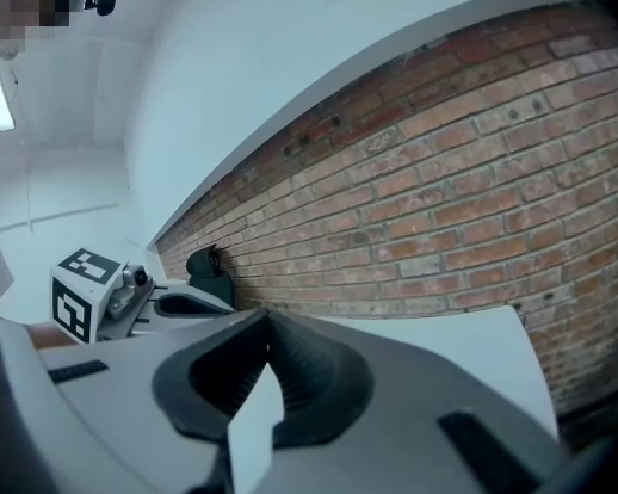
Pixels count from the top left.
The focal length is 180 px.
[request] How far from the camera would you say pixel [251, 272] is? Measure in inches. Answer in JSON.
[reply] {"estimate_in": 33.5}
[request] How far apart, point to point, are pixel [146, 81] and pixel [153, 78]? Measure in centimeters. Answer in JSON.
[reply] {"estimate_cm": 27.3}
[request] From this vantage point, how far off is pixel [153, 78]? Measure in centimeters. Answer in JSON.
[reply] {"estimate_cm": 66.9}
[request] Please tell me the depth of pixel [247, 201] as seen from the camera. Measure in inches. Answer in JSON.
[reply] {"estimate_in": 28.7}
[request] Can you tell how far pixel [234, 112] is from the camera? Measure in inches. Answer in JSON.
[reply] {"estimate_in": 17.7}
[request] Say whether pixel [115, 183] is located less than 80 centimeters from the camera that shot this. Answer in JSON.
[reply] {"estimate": false}
